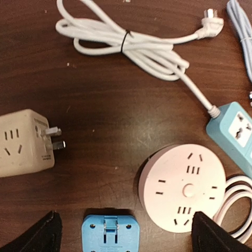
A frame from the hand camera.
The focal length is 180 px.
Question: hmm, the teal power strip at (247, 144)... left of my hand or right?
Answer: right

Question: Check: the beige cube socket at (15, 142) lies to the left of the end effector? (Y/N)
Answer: Y.

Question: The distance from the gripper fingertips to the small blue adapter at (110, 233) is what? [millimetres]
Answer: 101

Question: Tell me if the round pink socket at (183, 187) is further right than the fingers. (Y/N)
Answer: Y.

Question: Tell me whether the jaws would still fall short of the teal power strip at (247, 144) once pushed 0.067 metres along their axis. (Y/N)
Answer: Y.

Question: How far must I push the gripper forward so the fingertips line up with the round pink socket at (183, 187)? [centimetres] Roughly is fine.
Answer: 7

